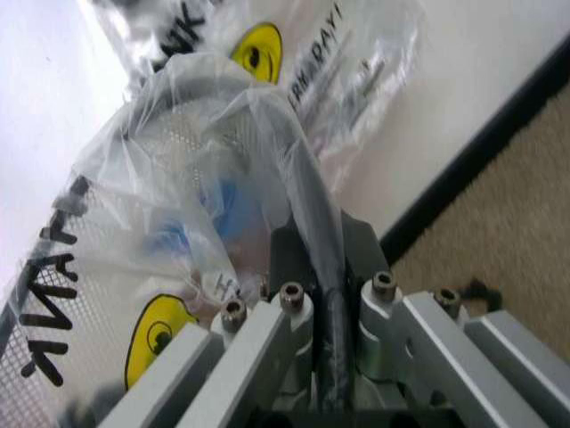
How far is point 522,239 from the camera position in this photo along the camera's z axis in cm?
37.4

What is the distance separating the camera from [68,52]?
1.119 ft

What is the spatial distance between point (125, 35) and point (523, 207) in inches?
20.62

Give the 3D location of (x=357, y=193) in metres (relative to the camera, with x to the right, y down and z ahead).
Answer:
(0.114, -0.027, 0.434)

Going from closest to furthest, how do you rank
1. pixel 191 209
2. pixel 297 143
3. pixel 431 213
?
pixel 297 143, pixel 191 209, pixel 431 213

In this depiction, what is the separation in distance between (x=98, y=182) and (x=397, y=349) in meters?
0.179

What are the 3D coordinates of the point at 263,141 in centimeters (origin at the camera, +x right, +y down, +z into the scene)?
(-0.8, -2.5, 12.7)

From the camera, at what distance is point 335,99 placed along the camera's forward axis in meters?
0.367

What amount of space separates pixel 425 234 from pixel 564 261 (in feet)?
0.579

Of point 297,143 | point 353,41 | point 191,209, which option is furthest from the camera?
point 353,41

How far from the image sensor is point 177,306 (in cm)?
19.9

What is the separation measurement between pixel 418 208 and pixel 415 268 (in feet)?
0.256

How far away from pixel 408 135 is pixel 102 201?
38.0 centimetres

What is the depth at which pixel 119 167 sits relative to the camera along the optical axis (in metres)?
0.172

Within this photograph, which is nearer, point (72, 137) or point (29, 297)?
point (29, 297)

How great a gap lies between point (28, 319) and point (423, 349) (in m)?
0.221

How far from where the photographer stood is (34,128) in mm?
377

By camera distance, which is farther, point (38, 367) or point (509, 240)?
point (509, 240)

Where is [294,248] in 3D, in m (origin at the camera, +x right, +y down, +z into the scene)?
(0.005, 0.009, 0.111)

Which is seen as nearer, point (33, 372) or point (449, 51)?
point (33, 372)

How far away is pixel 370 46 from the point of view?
35.0 centimetres

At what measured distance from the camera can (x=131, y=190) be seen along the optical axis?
0.569 ft

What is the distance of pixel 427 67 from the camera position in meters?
0.375
